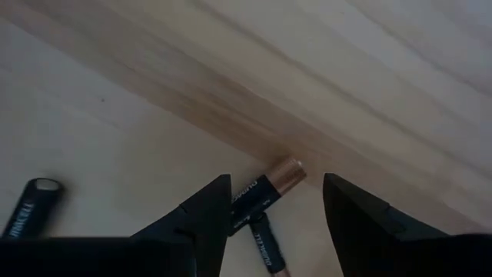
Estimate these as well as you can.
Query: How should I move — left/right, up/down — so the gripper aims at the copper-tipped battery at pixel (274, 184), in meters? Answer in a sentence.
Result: Aligning the claw with the copper-tipped battery at pixel (274, 184) in the end effector's frame takes 0.002m right and 0.005m down.
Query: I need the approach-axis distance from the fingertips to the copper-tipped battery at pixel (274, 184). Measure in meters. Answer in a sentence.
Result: Only counting the approach direction, the copper-tipped battery at pixel (274, 184) is forward of the fingertip plane by 0.008m.
